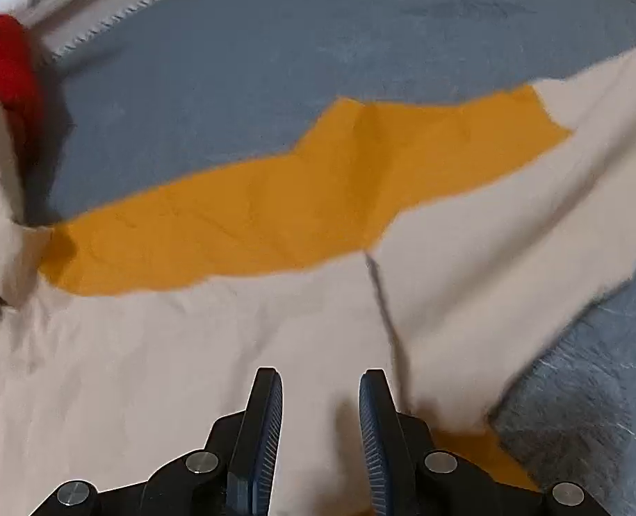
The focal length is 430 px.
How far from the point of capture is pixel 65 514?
0.06 metres

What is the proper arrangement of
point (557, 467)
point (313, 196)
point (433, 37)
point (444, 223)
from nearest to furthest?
1. point (557, 467)
2. point (444, 223)
3. point (313, 196)
4. point (433, 37)

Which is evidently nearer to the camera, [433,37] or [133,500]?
[133,500]

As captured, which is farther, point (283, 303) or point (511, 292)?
point (283, 303)

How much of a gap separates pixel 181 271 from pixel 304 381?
122mm

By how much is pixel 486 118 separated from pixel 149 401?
290mm

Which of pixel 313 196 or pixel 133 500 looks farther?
pixel 313 196

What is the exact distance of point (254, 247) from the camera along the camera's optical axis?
0.27m

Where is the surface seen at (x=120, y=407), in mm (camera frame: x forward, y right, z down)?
(227, -119, 89)

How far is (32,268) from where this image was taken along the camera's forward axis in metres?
0.28

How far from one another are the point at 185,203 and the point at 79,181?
0.19 m

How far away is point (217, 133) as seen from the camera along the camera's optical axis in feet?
1.24

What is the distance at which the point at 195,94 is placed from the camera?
44.0cm

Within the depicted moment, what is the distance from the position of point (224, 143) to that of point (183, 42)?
31.7 cm

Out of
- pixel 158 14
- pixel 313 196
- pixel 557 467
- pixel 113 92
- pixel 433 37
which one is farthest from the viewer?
pixel 158 14

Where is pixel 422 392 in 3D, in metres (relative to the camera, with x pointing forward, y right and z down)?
(0.182, 0.047, 0.060)

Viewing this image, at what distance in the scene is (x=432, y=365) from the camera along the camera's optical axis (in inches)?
7.41

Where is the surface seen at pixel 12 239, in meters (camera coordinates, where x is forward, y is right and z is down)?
(0.264, -0.231, -0.015)

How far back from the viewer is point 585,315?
19.8 cm

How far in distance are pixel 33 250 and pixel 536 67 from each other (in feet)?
1.51

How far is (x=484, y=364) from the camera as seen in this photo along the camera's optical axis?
0.585 ft

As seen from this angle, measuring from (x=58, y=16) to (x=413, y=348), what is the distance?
101.2cm

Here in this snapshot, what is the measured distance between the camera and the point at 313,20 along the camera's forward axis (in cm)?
48.5
